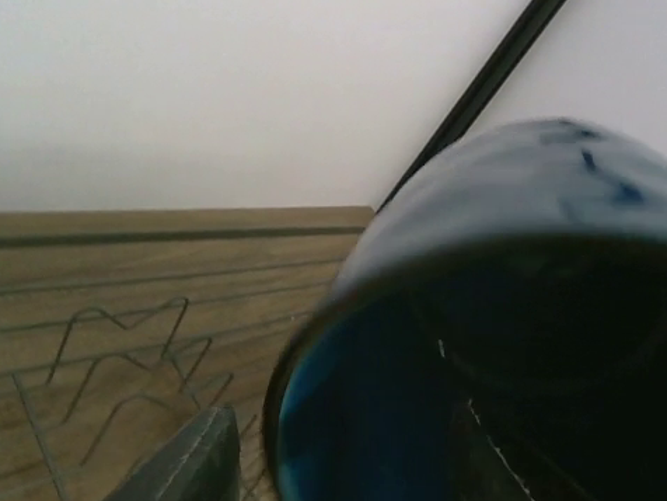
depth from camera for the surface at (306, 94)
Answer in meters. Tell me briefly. The range from the camera to the surface at (306, 94) is 0.590 meters.
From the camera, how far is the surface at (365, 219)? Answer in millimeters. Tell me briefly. The surface at (365, 219) is at a depth of 819 millimeters.
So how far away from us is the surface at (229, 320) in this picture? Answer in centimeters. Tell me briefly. The surface at (229, 320) lies at roughly 51.5 centimeters from the camera.
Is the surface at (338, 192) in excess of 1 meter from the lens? Nope
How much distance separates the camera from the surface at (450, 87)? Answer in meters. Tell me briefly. The range from the camera to the surface at (450, 87) is 0.755 meters.
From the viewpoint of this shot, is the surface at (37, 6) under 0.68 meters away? Yep
